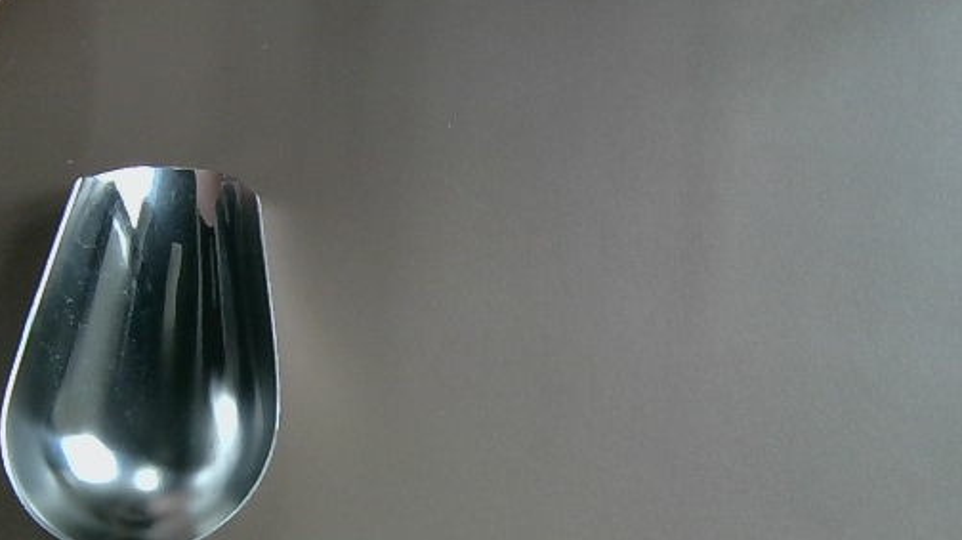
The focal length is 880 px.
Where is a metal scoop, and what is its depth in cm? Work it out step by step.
Pixel: (138, 378)
Edges: (0, 449), (231, 518)
Apparent size = √((231 - 0)² + (518 - 449)²) = 241 px
Real size ≈ 8.6 cm
Depth = focal length × real size / apparent size = 880 × 8.6 / 241 = 31.4 cm
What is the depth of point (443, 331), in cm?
35.6
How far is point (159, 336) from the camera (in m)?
0.337
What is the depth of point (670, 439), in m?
0.357
